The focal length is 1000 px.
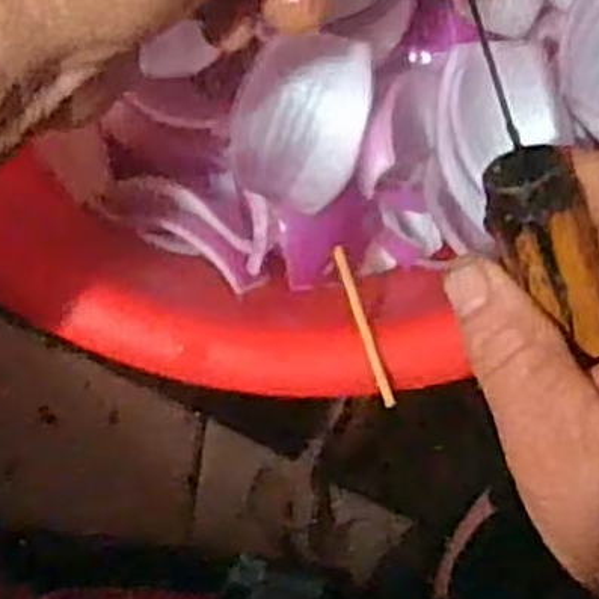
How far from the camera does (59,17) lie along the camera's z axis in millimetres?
191

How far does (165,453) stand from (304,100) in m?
0.40

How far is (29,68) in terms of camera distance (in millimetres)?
197

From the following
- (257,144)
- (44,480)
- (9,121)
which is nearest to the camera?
(9,121)

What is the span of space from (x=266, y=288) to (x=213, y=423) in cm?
34.6

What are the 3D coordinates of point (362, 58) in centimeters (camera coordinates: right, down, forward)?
(2.0, -7.7, 32.1)

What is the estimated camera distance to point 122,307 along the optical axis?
33.3cm

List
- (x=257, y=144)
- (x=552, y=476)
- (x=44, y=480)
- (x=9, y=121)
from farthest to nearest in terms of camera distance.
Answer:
(x=44, y=480) > (x=257, y=144) > (x=552, y=476) > (x=9, y=121)

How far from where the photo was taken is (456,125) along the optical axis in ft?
1.10

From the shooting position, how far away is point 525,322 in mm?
267

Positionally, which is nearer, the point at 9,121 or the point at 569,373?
the point at 9,121

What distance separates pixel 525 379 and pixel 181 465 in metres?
0.45

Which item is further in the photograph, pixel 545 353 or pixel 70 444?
pixel 70 444

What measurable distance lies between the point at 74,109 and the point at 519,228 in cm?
11.7

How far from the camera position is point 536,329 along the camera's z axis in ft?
0.87

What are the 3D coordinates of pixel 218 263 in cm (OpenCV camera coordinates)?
(-2.8, -1.3, 34.8)

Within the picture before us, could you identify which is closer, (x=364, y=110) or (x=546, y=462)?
(x=546, y=462)

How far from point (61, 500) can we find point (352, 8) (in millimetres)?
431

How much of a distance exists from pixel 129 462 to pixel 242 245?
0.36 meters

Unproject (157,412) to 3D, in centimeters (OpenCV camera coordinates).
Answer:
(-9.5, 7.6, 67.3)

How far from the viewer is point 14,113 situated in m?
0.20

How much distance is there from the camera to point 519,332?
0.869 feet

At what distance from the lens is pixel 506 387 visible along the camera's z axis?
26.4 cm
